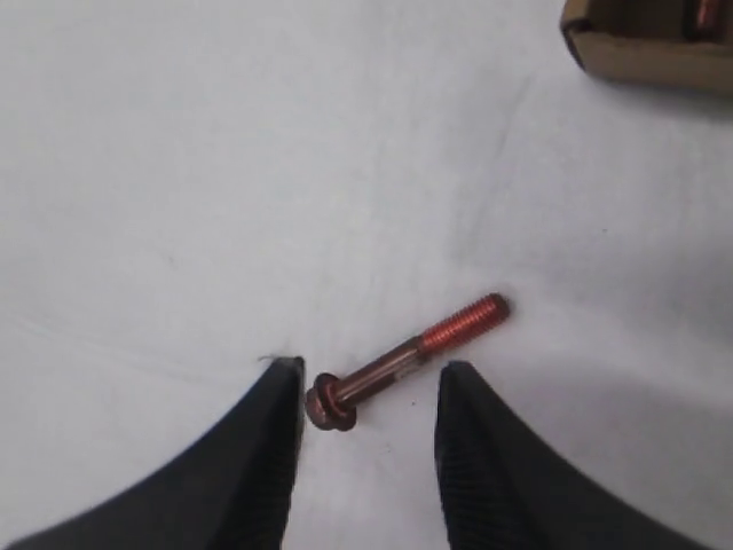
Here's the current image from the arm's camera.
- how far apart the surface at column 223, row 100 and the surface at column 20, row 105
No need to be exact.
- about 0.12 m
- What's the depth of the surface at column 221, row 328 in this frame? No need to be exact.
- about 0.22 m
- At what distance from the camera does the surface at column 223, row 100 appear? No need to be exact.
- about 0.21 m
